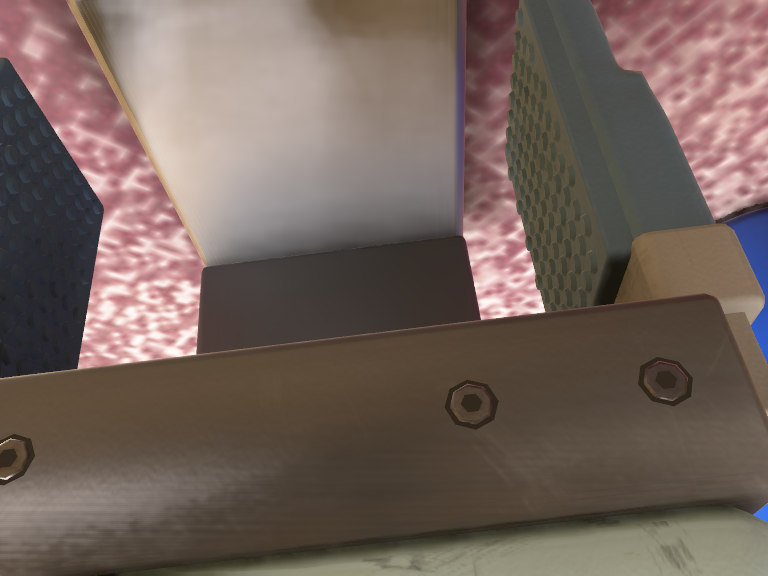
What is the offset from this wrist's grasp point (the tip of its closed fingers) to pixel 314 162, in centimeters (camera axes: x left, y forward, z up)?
(-0.2, 3.1, -0.4)

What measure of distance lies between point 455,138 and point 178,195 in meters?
0.065

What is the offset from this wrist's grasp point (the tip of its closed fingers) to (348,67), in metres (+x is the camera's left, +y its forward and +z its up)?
(-0.011, 0.010, 0.011)

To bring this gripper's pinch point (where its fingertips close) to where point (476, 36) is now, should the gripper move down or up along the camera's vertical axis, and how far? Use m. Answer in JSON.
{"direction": "up", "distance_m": 0.021}

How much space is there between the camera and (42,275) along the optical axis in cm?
11.3

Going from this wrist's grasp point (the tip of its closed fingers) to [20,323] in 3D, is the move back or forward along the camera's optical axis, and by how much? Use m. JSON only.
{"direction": "back", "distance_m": 0.021}

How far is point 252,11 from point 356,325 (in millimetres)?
76

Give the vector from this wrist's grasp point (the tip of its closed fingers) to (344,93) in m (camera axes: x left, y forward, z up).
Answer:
(-0.010, 0.015, 0.007)

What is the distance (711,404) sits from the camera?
0.063m

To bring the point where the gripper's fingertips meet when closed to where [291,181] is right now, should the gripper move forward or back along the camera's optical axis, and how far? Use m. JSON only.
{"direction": "forward", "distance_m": 0.035}

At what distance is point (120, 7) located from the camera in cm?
12.1

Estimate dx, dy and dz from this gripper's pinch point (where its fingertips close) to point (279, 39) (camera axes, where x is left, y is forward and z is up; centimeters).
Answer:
(0.2, 0.3, 1.4)

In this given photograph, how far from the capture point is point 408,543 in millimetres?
61

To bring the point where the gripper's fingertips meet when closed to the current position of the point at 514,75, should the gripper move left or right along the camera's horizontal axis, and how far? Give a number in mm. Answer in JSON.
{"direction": "right", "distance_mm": 40}

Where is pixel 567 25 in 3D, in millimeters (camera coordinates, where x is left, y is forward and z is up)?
(-27, 103, 38)

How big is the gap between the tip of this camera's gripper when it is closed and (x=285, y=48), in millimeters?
14

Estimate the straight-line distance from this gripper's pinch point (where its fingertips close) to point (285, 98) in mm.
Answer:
16

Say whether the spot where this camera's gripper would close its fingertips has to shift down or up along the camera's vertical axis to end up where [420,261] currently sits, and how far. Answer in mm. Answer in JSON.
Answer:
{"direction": "down", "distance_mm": 25}

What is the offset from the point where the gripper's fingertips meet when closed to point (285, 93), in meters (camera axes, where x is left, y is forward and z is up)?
(0.002, 0.014, 0.007)

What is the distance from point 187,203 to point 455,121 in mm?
65
